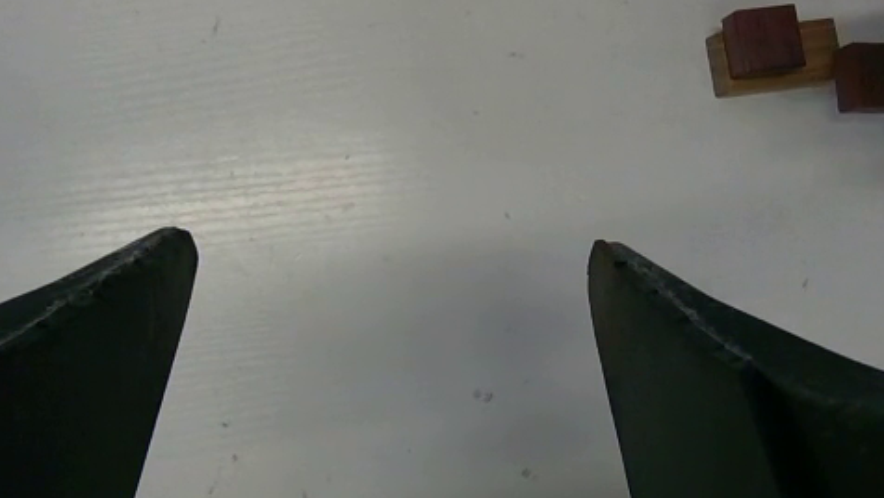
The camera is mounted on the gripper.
Prompt: width of the dark brown cube at (764, 47) more than 70 millimetres? Yes or no?
Response: no

Prompt: To get the dark brown cube at (764, 47) to the horizontal middle of the wrist-camera image, which way does it need to be moved sideways?
Response: left

Prompt: Which horizontal direction should the brown rectangle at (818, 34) be moved so that it is in the centre of the image, not off to one side?
Response: left

